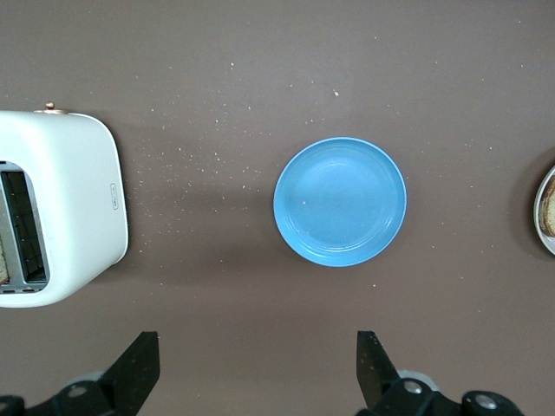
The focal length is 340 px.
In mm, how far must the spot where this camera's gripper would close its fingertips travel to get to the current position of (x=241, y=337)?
448

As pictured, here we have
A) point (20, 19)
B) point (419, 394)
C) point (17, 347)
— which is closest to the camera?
point (419, 394)

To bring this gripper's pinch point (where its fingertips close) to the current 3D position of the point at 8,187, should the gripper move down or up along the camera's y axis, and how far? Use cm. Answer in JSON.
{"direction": "up", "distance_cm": 8.8}

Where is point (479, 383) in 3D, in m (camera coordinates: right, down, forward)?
(0.363, 0.313, 0.605)

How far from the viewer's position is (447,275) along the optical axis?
55.5 cm

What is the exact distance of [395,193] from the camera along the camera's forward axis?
50.5 centimetres

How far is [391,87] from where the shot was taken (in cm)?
48.5

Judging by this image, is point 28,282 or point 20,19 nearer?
point 28,282

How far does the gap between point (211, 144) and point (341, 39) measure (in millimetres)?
239

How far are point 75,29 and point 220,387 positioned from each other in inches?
24.27

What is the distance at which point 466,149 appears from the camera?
0.507 meters

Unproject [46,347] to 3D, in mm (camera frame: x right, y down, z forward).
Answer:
(-409, 238, 581)

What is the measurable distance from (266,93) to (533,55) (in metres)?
0.386

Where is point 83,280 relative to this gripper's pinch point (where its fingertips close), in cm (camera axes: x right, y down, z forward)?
(-23.4, 2.3, 25.0)

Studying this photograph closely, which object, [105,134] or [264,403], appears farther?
[264,403]

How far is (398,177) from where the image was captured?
1.613ft

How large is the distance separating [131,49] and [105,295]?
39.0 cm

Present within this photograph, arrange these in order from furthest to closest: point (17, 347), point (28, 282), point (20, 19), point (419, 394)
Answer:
point (17, 347), point (20, 19), point (28, 282), point (419, 394)

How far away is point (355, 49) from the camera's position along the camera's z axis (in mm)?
474

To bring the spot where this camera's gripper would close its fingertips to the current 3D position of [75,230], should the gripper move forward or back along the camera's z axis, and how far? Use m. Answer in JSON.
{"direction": "forward", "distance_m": 0.220}

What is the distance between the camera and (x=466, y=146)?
506 millimetres

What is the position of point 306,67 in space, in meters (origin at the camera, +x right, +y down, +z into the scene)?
(0.037, -0.207, 0.479)

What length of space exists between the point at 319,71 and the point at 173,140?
0.237 meters

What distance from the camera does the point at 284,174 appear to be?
0.494m

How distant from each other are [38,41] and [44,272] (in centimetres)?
32.5

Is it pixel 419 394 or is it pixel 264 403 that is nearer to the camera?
pixel 419 394

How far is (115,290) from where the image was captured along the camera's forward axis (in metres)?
0.557
